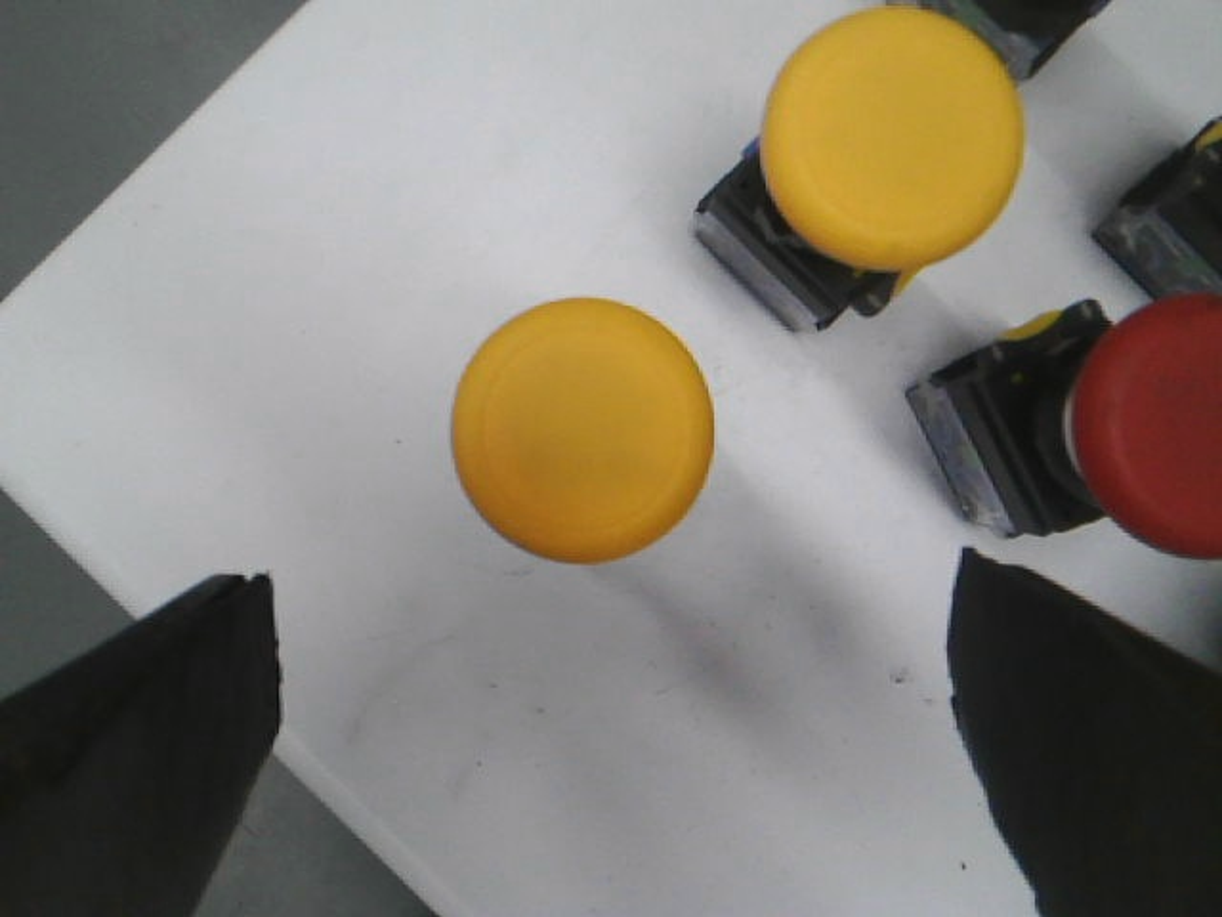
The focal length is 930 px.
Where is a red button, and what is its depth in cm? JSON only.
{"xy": [1146, 423], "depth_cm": 13.5}
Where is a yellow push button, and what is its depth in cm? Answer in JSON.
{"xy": [581, 426], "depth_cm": 13.5}
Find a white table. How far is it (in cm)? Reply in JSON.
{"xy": [344, 247], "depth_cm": 20.7}
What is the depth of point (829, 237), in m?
0.136
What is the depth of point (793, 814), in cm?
20.3
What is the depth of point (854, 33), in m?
0.136
